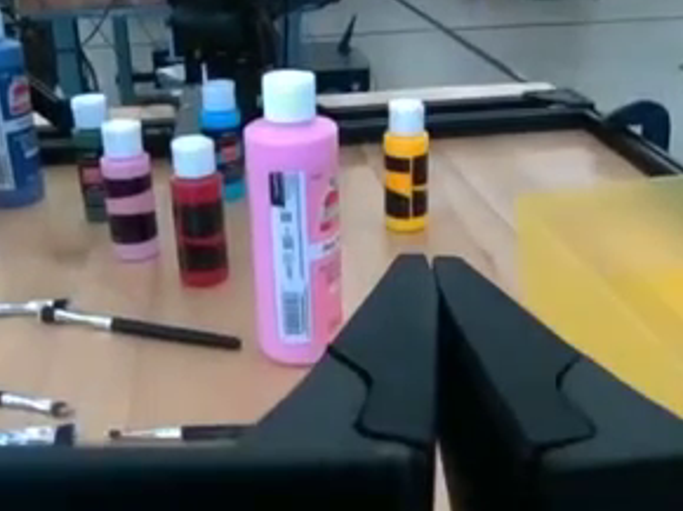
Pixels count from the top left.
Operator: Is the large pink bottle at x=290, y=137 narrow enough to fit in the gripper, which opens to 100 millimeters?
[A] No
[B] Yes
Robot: B
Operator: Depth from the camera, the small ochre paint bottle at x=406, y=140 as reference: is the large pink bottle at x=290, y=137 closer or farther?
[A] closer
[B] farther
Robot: A
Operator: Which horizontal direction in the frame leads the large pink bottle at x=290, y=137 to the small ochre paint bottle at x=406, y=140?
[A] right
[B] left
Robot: A
